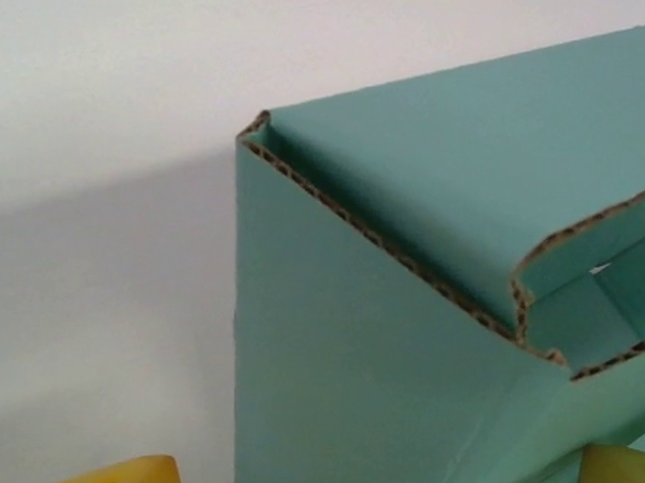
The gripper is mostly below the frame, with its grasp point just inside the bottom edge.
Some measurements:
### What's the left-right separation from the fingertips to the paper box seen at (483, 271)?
right by 0.4 inches

